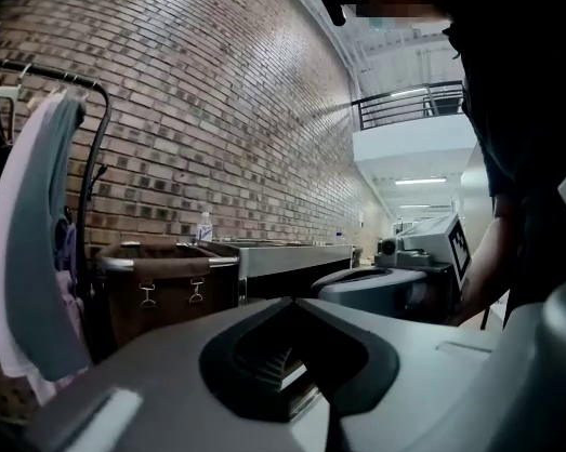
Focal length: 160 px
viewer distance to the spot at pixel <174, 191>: 66.6 cm
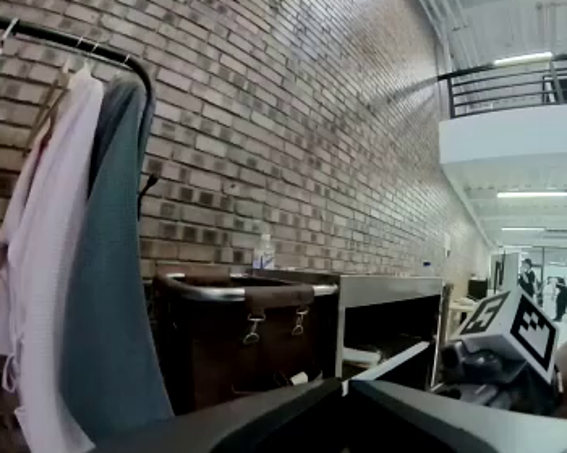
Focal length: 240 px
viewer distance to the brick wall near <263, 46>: 100.9 cm
